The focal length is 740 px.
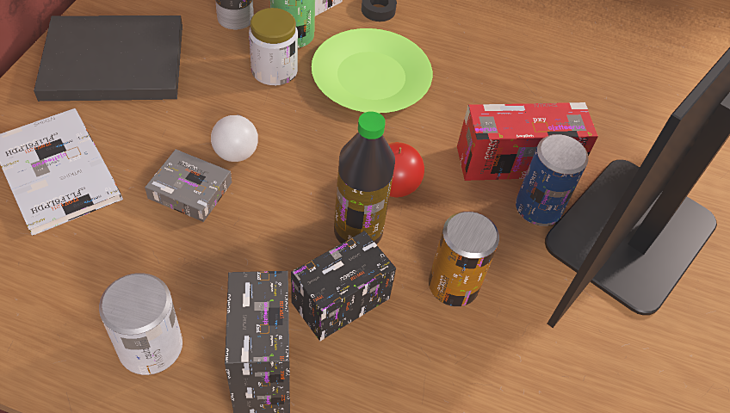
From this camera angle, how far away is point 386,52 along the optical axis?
3.911ft

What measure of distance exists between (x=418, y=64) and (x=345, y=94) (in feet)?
0.441

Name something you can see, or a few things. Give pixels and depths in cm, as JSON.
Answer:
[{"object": "box", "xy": [110, 58], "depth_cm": 111.1}, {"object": "bottle", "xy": [364, 181], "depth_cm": 85.2}, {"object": "can", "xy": [141, 323], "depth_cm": 76.4}, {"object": "jar", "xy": [274, 46], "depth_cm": 106.9}]

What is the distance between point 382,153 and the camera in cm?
84.2

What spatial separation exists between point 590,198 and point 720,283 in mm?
202

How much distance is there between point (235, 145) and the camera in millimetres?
995

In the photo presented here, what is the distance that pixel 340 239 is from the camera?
38.11 inches

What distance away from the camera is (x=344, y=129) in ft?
3.589

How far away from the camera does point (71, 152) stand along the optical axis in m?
1.011

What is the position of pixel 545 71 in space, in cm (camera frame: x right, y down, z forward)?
(29.4, -22.0, 120.3)

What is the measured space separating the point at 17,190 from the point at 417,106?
0.578 meters

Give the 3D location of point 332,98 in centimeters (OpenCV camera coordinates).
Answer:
(-4.8, -16.2, 110.5)

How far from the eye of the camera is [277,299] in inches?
29.12

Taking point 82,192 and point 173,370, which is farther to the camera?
point 82,192

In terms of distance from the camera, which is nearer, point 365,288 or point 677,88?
point 365,288

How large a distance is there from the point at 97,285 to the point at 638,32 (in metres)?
0.973

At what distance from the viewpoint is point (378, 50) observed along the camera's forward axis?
47.01 inches
